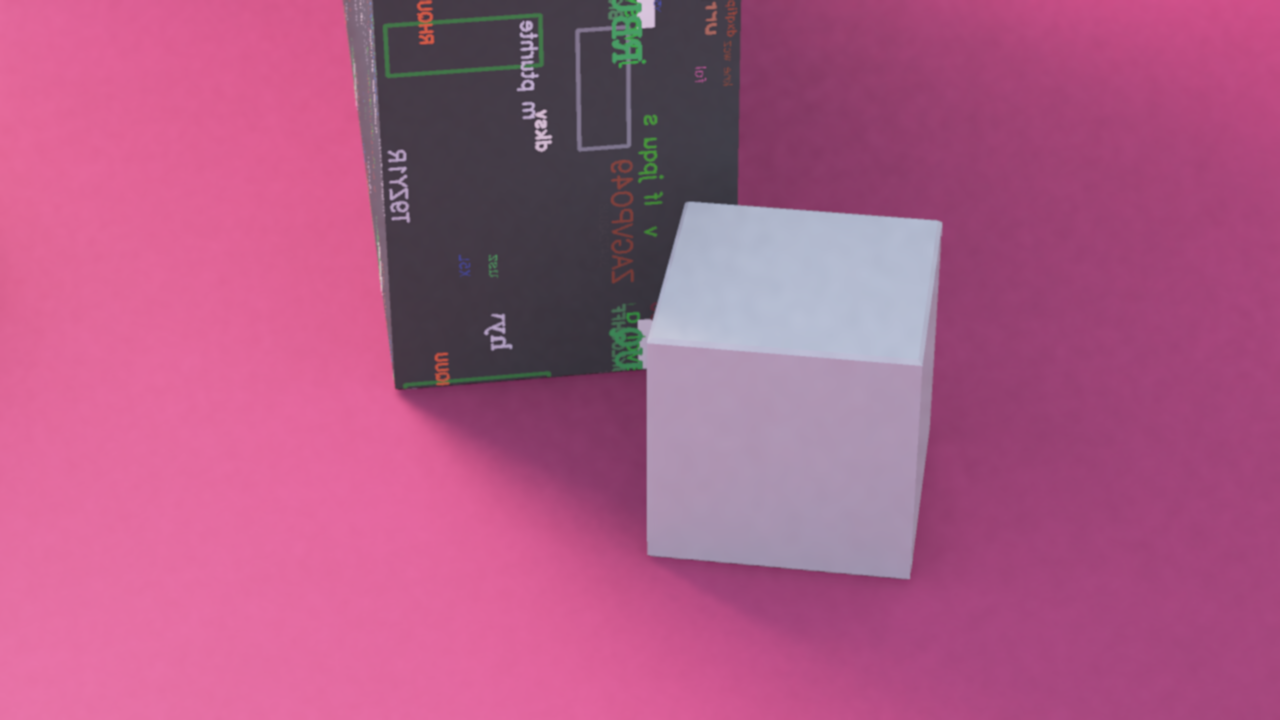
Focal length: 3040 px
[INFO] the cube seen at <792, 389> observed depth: 40.1 cm
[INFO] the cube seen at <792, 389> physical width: 3.8 cm
